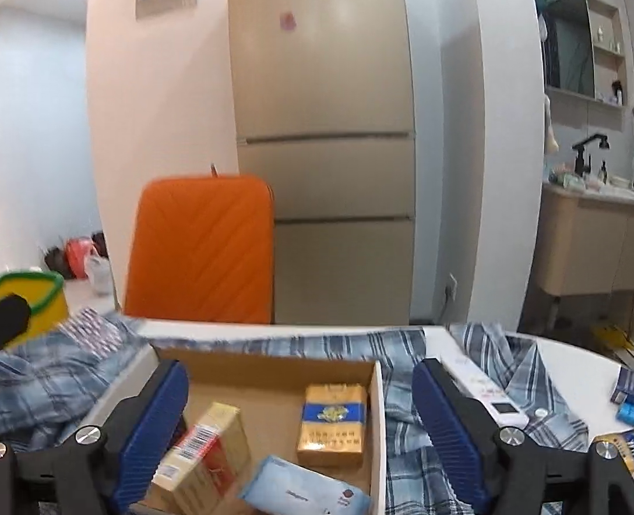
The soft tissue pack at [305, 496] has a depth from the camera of 19.6 cm.
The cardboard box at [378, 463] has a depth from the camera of 21.7 cm.
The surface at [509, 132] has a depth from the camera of 99.7 cm.
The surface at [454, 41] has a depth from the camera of 113.8 cm.
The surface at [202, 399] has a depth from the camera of 32.8 cm.
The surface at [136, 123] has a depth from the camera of 146.3 cm.
